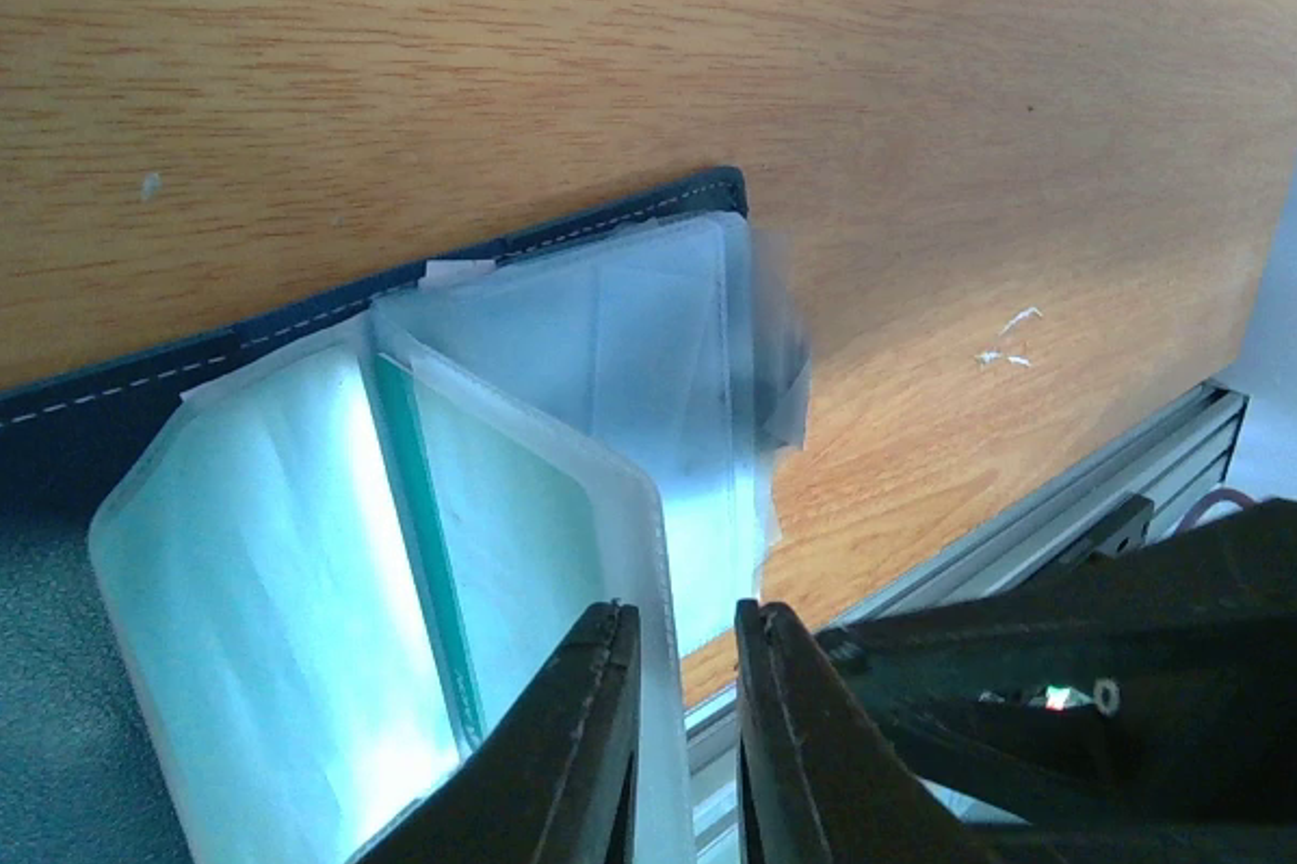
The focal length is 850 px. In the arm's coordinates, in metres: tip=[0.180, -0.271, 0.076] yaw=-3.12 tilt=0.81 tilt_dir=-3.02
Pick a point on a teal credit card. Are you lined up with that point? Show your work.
Teal credit card: pixel (464, 553)
Where the gripper would land if lowered straight down: (517, 531)
Offset right in the picture ≈ 0.004 m
Offset up in the picture ≈ -0.016 m
Picture right, in the arm's axes = (cos(yaw), sin(yaw)) = (cos(-3.12), sin(-3.12)) = (-1.000, -0.022)
Picture up, in the arm's axes = (-sin(yaw), cos(yaw)) = (0.022, -1.000)
Move = offset right * picture right + offset up * picture up = 0.004 * (-1.000, -0.022) + (-0.016) * (0.022, -1.000) = (-0.004, 0.016) m
New position = tip + move = (0.180, -0.271) + (-0.004, 0.016) = (0.176, -0.255) m
Length of the move = sqrt((-0.004)^2 + 0.016^2) = 0.016 m
Lined up (within 0.02 m)? 0.016 < 0.02, so yes
